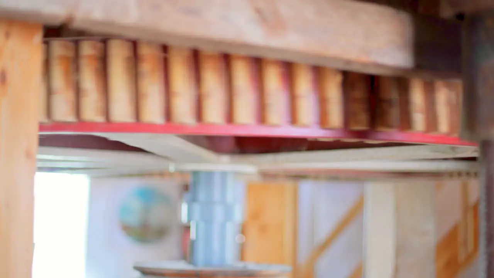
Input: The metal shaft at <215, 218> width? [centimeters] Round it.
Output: about 25 cm
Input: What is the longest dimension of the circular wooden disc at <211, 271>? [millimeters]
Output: about 718 mm
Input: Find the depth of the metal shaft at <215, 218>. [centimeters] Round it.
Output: about 450 cm
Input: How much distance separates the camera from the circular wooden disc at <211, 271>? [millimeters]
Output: about 4284 mm
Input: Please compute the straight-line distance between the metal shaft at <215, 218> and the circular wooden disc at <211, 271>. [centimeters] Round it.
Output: about 31 cm
